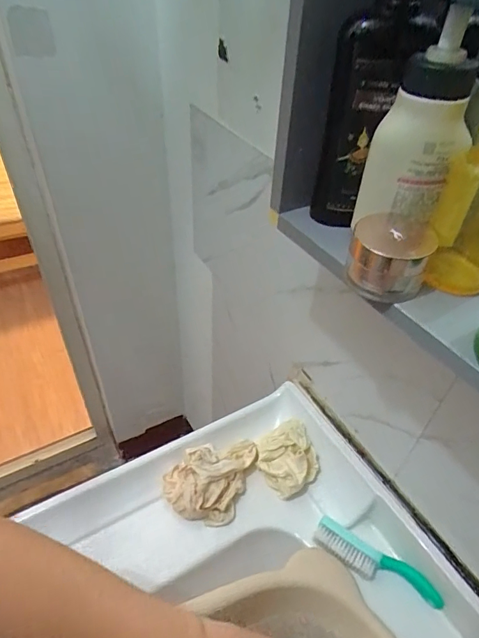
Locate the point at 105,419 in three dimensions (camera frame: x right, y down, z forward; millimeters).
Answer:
(-456, 341, 1432)

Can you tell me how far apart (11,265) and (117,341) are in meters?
1.37

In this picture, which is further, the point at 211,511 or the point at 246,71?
the point at 246,71

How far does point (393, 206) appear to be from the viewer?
331 mm

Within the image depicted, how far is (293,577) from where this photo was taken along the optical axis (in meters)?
0.50

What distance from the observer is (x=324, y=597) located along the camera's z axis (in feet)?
1.64

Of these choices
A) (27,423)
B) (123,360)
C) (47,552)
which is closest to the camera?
(47,552)

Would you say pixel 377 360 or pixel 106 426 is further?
pixel 106 426

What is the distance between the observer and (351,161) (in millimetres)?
358

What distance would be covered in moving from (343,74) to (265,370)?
2.623 feet

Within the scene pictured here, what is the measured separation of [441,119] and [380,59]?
2.68 inches

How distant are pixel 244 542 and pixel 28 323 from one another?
1.80m

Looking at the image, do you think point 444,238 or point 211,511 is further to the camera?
point 211,511

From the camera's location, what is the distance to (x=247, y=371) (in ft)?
3.56

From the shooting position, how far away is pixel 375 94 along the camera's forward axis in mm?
329

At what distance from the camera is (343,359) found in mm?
570

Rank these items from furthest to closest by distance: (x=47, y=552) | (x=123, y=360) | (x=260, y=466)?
1. (x=123, y=360)
2. (x=260, y=466)
3. (x=47, y=552)

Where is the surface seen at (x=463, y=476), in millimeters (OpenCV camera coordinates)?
(241, 169, 453)

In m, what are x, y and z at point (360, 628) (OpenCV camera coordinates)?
(0.139, 0.356, 0.485)

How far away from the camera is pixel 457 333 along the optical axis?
11.61 inches

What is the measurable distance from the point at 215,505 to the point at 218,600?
12.5cm

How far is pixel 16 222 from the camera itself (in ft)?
7.51

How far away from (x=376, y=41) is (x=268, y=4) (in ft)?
1.46
